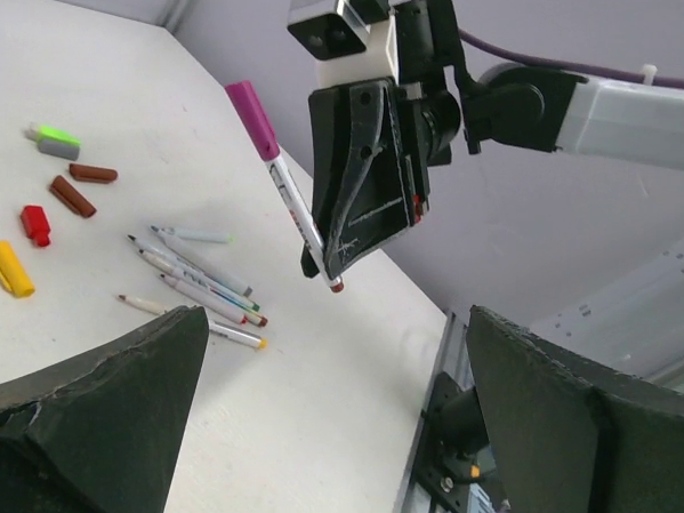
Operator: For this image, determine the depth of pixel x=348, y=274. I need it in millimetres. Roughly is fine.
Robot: 625
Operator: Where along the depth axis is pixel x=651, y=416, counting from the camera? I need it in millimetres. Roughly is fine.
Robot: 62
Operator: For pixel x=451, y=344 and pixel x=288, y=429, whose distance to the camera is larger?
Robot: pixel x=451, y=344
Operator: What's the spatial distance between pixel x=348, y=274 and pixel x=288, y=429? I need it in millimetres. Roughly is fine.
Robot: 287
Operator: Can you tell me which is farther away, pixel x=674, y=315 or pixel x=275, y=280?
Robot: pixel x=275, y=280
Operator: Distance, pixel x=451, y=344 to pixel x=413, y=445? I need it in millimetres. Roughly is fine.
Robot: 258
